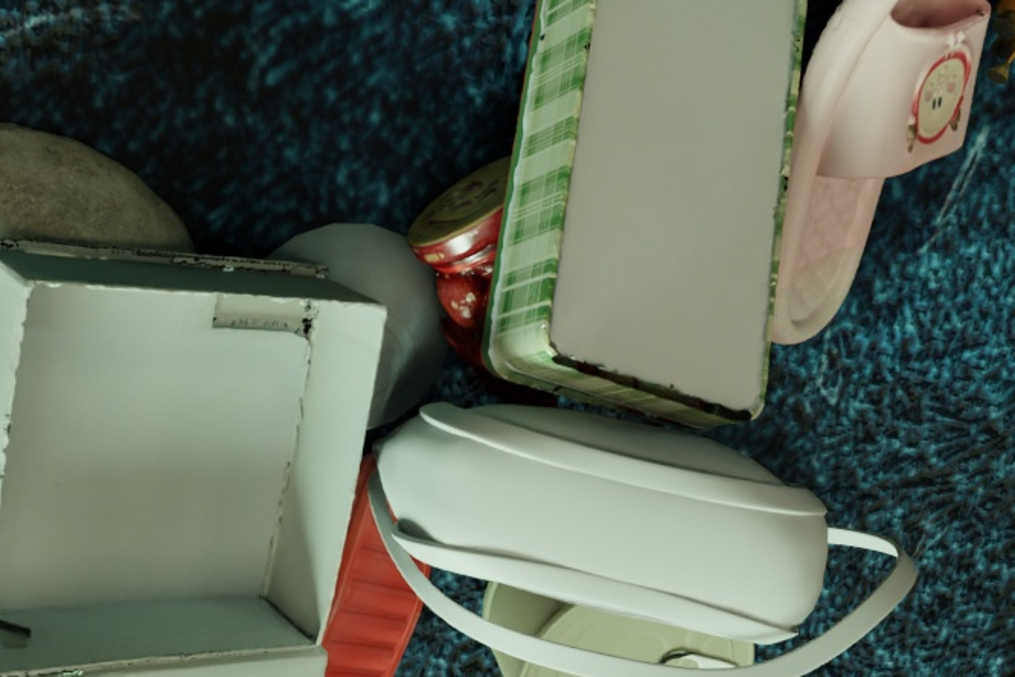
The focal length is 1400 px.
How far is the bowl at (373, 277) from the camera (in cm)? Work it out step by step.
Edges: (317, 227), (418, 404)
Actual span ~ 9.6 cm
Span in the image = sqrt((418 - 317)**2 + (404 - 227)**2) = 204 px
Depth = focal length * actual span / span in the image = 1400 * 9.6 / 204 = 65.9 cm
